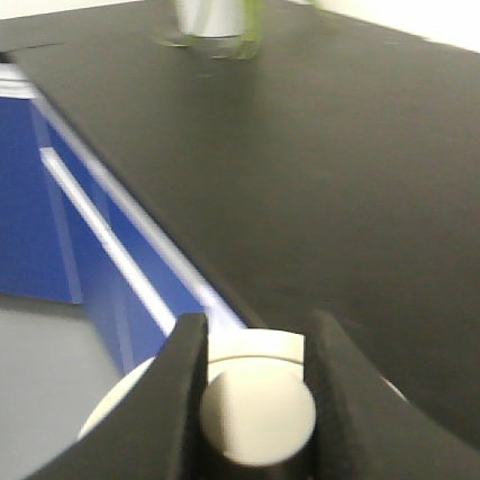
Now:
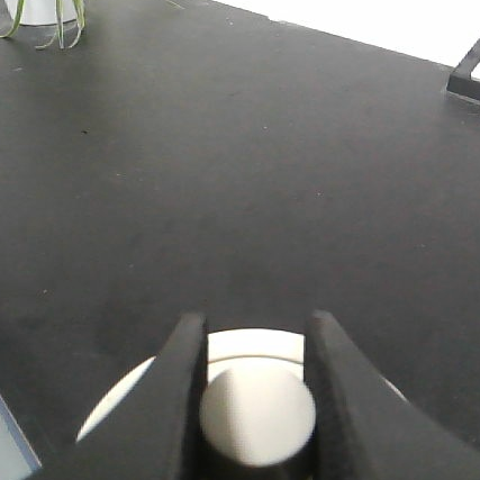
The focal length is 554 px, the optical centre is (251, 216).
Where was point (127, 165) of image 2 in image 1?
[331, 166]
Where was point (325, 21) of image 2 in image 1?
out of view
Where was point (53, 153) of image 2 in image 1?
[260, 151]
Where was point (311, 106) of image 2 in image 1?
out of view
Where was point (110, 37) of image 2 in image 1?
[279, 51]
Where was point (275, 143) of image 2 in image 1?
[469, 156]
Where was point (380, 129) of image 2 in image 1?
out of view
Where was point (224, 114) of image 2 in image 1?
[409, 126]
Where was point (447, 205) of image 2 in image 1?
out of view
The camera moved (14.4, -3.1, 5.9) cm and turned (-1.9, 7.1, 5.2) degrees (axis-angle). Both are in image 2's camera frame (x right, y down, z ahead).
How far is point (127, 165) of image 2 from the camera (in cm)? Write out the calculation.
In image 1: (331, 166)
Lens distortion: small
Without the rotation = (331, 166) rotated by (1.9, -7.1, -5.2) degrees = (256, 144)
Disparity in x = 256 - 127 = 129 px
Pixels from centre = 256 - 251 = 5 px
Depth = (focal length * move right - pixels from centre * move ahead) / disparity = (554 * 14.4 - 5 * 5.9) / 129 = (7977.6 - 29.5) / 129 = 7948.1 / 129 = 61.6 cm
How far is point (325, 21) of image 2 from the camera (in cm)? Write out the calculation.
In image 1: out of view, so can't triangulate
Depth ≈ 100.8 cm
